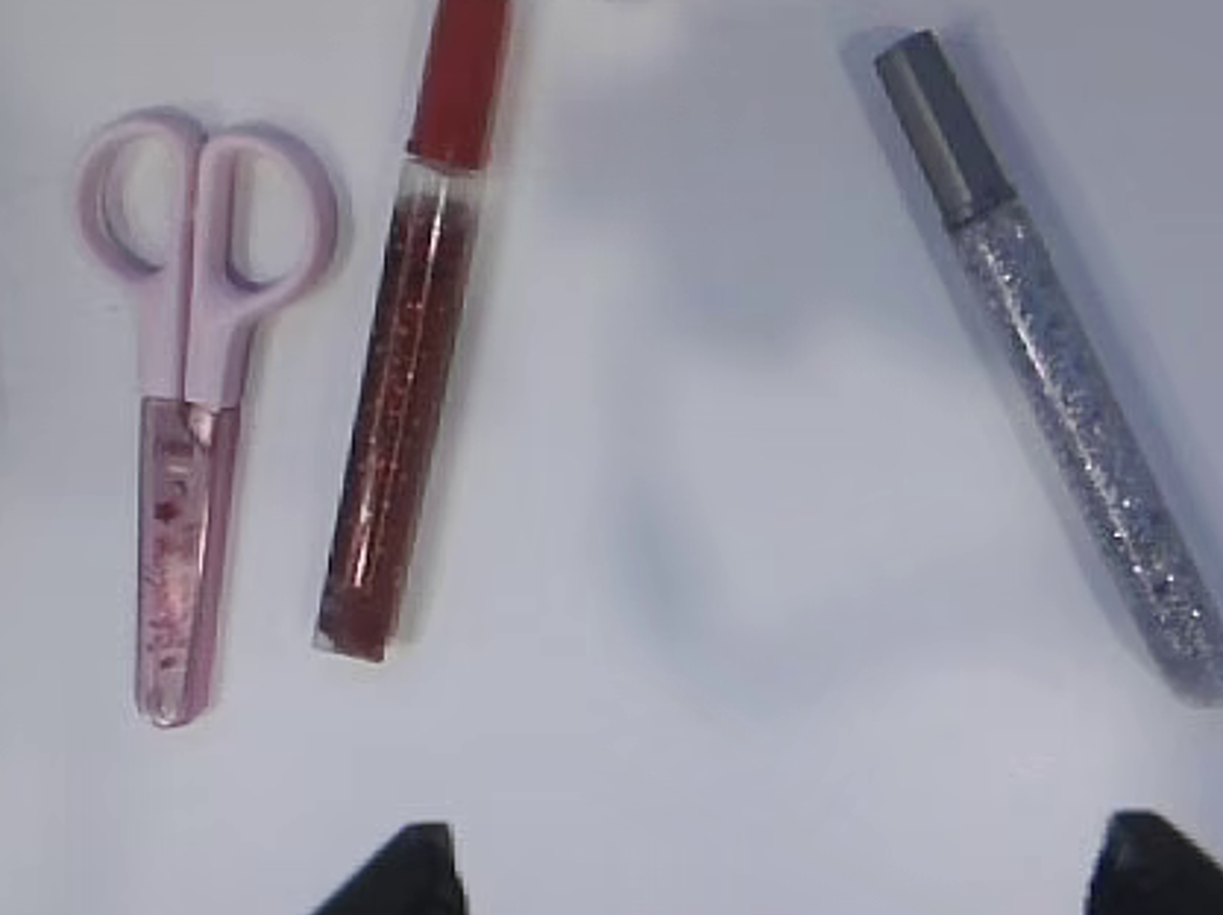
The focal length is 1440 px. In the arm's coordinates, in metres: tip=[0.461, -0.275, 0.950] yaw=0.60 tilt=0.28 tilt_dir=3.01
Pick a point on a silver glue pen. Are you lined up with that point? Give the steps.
Silver glue pen: at (1066, 400)
Where the gripper would land: (923, 496)
Gap right in the picture ~ 0.025 m
Gap up in the picture ~ 0.021 m
Picture right, in the arm's axes = (cos(yaw), sin(yaw)) = (cos(0.60), sin(0.60)) = (0.825, 0.565)
Picture up, in the arm's axes = (-sin(yaw), cos(yaw)) = (-0.565, 0.825)
Move = gap right * picture right + gap up * picture up = 0.025 * (0.825, 0.565) + 0.021 * (-0.565, 0.825) = (0.009, 0.031) m
Goal = tip + move = (0.461, -0.275) + (0.009, 0.031) = (0.470, -0.244) m
Distance to move = sqrt(0.009**2 + 0.031**2) = 0.032 m
Lined up (within 0.02 m)? 0.032 >= 0.02, so no
